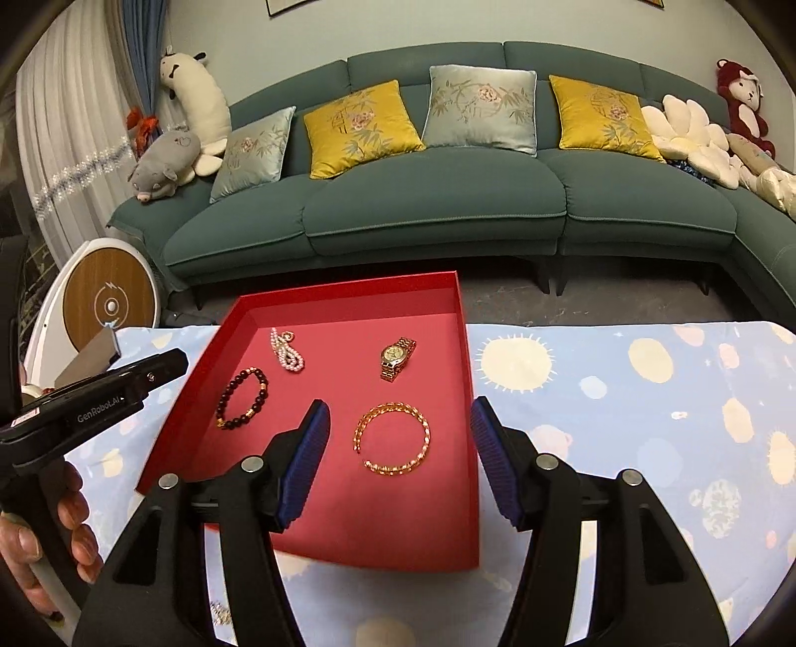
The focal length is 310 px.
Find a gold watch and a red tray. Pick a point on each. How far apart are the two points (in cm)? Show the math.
Gold watch: pixel (396, 353), depth ≈ 26.1 cm
Red tray: pixel (418, 519), depth ≈ 16.4 cm
Gap across the image ≈ 9.9 cm
Depth gap = 26.1 - 16.4 = 9.7 cm
Distance = √(gap across the image² + depth gap²) = √(9.9² + 9.7²) = 13.9 cm
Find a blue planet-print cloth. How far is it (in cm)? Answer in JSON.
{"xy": [626, 418], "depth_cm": 17.9}
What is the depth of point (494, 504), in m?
0.162
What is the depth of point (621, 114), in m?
0.691
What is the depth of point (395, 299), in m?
0.302
